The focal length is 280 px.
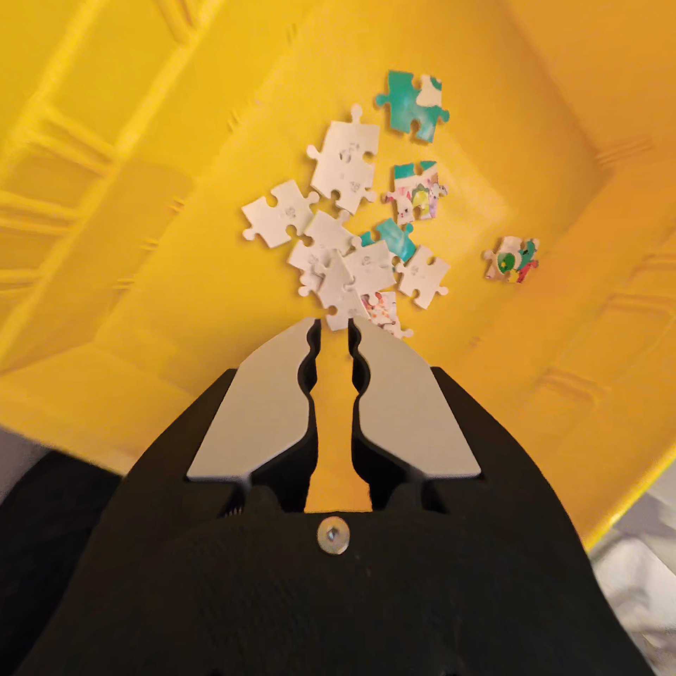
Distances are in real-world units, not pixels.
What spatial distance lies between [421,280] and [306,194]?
0.08m

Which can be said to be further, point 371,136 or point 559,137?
point 559,137

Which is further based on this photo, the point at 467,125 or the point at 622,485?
the point at 467,125

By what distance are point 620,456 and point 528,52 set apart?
0.20 m

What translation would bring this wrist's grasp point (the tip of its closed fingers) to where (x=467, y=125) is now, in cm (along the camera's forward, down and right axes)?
(0.8, -10.8, 7.1)

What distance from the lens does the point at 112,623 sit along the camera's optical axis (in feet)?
0.13

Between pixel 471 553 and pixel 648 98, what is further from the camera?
pixel 648 98

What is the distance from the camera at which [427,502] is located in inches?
2.47

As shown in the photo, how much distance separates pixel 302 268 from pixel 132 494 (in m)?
0.12

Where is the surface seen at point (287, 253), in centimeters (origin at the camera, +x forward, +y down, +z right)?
(15.2, -4.5, -2.7)

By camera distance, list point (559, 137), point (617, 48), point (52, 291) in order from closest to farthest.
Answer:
point (52, 291)
point (617, 48)
point (559, 137)

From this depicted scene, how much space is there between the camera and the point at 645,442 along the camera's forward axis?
104mm

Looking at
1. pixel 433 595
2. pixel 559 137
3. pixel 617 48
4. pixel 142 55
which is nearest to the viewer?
pixel 433 595

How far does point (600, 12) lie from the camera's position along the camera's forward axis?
124 mm

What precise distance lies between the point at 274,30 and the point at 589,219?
0.637 feet

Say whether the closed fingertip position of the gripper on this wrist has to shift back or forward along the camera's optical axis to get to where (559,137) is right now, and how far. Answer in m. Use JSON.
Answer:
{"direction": "forward", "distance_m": 0.020}

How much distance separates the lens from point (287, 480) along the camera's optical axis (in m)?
0.07

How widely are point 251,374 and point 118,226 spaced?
0.263 feet

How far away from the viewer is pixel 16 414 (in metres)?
0.10

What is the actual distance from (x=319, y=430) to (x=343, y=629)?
14.6 centimetres

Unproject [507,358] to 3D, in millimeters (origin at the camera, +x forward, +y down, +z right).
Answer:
(166, 12, 99)

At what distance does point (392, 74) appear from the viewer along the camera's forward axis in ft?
0.45

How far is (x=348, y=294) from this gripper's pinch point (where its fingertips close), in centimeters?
2.4

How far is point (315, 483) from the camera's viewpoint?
7.19 inches

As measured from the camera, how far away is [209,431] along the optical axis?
7.4cm

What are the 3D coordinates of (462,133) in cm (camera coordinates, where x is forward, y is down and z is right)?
(15.4, -11.1, 6.8)

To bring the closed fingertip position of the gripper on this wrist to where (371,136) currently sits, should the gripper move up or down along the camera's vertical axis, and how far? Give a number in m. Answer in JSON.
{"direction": "up", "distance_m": 0.095}
